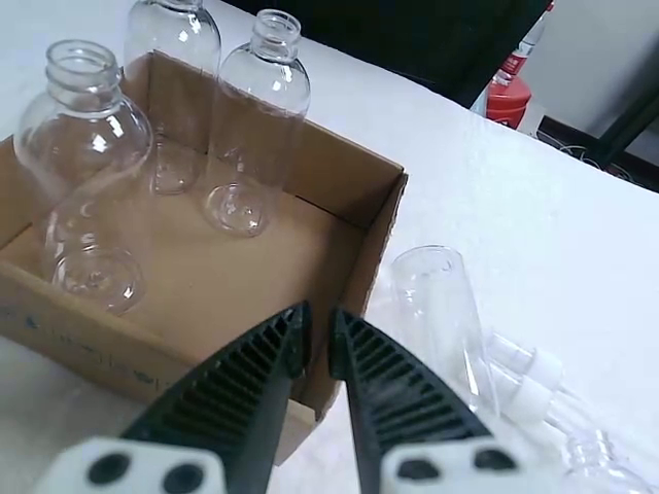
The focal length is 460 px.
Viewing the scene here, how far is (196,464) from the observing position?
0.071 m

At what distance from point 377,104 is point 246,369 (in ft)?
1.055

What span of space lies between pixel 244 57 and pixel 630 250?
1.106ft

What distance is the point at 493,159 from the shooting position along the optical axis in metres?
0.391

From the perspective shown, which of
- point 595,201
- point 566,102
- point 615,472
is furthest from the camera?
point 566,102

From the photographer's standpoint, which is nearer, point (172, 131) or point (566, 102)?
point (172, 131)

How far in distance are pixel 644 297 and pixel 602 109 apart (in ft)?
6.530

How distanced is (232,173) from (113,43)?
0.183 m

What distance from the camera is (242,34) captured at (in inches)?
15.28

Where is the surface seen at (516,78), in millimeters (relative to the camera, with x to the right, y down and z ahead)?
(517, -492, 1361)

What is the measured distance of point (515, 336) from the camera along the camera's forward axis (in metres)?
0.276

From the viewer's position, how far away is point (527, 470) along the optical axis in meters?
0.073

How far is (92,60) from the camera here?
12.9cm

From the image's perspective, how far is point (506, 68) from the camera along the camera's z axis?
126.1 cm

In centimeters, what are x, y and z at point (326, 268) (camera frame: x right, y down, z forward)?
(-0.7, 1.1, 25.3)

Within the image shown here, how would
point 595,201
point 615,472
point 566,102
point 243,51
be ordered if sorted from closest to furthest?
point 243,51 → point 615,472 → point 595,201 → point 566,102

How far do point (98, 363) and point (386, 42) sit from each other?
50.9 cm

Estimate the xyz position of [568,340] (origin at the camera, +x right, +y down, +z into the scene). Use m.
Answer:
(0.142, 0.057, 0.288)

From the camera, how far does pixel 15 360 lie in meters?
0.183

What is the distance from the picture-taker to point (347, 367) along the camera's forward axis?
114mm

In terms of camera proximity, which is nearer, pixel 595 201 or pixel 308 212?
pixel 308 212

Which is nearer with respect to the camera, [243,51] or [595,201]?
[243,51]

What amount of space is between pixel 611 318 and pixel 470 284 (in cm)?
11.4
